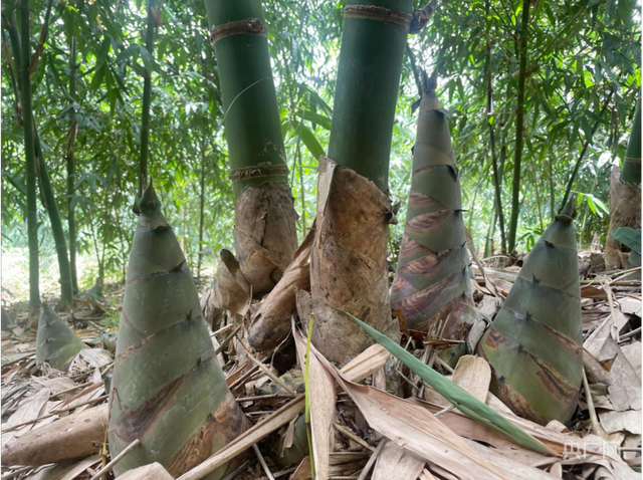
(1) Calculate the distance from the spot at x=555, y=344 to the node ring on bamboo stem at pixel x=378, y=14. [cm] No need to be exact.
Solution: 48
(2) For this image, determine the depth of the node ring on bamboo stem at pixel x=378, y=14. [cm] No need to be exact.
Solution: 69
(3) Distance of the green grass blade at pixel x=457, y=394 from camera < 100 centimeters?
Solution: Yep
(4) How far is the spot at x=555, y=344 from where the picture was taken? [cm] No need to be exact.
Solution: 68
(5) Give the 3D distance separating the green grass blade at pixel x=457, y=394 and the spot at x=565, y=255. [cm] No need to be exact.
Solution: 25
